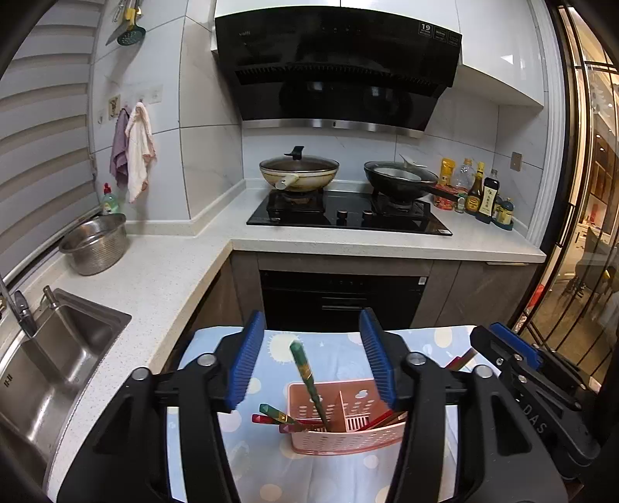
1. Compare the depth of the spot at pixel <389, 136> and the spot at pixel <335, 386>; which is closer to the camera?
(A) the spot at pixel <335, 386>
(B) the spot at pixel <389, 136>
(A) the spot at pixel <335, 386>
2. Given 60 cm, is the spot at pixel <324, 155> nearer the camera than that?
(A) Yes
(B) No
(B) No
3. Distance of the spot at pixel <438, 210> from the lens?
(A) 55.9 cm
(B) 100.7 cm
(B) 100.7 cm
